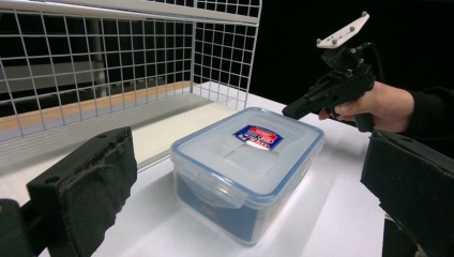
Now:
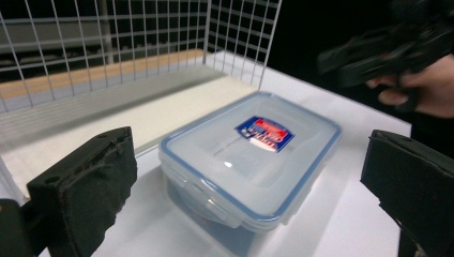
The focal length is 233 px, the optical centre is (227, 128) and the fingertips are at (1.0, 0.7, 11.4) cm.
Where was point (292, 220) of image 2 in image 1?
[286, 211]
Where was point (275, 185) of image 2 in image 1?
[271, 174]
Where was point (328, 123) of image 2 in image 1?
[311, 128]
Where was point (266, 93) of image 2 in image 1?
[257, 108]
